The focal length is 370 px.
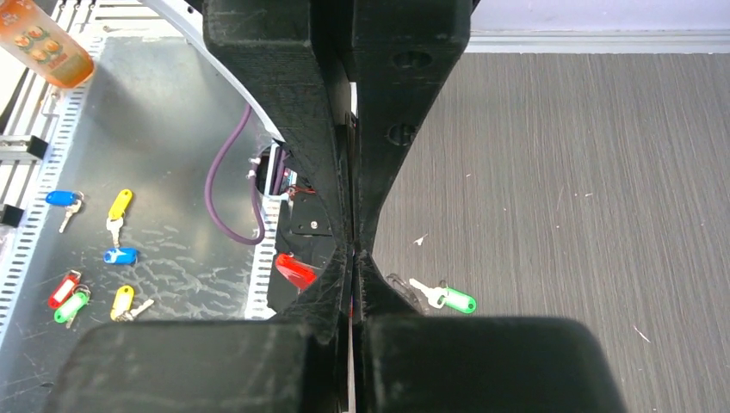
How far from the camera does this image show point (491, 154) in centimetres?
54.4

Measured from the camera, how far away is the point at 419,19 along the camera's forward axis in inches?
2.72

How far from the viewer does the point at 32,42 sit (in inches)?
21.18

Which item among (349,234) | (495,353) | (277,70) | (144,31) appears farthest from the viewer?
(144,31)

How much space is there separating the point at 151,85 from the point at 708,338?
87.8 centimetres

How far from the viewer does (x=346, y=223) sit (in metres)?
0.143

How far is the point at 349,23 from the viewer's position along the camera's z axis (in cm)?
8.4

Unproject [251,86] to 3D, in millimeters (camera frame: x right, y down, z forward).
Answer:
(-25, -29, 87)

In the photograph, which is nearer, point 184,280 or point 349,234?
point 349,234

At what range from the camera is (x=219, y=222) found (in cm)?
53.2

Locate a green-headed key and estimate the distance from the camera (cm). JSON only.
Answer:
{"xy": [457, 300], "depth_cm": 47.8}

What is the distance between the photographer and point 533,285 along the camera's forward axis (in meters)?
0.482

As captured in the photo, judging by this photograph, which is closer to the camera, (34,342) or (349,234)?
(349,234)

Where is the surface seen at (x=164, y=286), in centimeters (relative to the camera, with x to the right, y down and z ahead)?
(-27.1, 10.5, 51.3)

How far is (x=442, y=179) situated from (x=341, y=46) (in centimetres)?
46.3

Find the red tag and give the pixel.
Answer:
(295, 268)

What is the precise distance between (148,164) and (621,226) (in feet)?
2.276

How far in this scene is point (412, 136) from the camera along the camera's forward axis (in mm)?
108

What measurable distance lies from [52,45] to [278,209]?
428 millimetres
